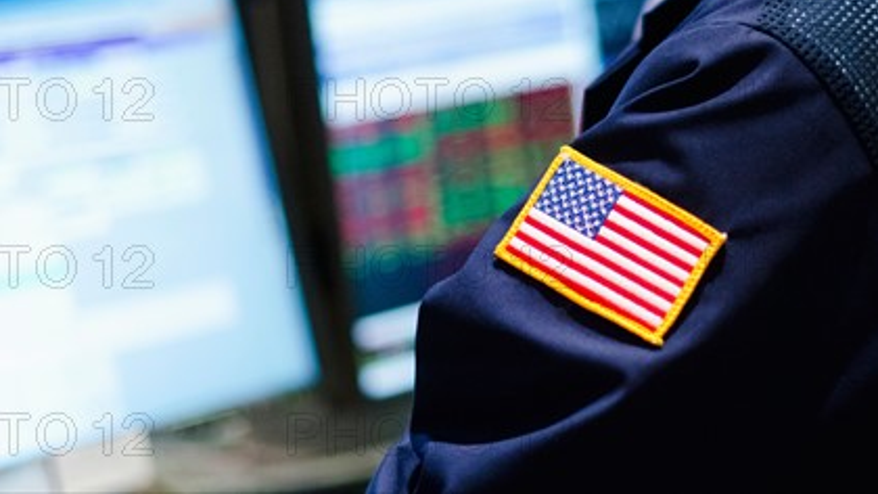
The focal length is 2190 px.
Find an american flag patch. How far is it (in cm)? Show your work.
Location: (611, 245)
Opposite edges: (527, 206), (695, 285)
Apparent span = sqrt((695 - 527)^2 + (285 - 206)^2) = 186 px
Real span ≈ 7.9 cm
Distance from the camera = focal length * real span / apparent span = 2190 * 7.9 / 186 = 93.0 cm
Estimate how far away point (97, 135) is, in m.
1.219
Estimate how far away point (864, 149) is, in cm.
91.8
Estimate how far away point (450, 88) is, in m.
1.347
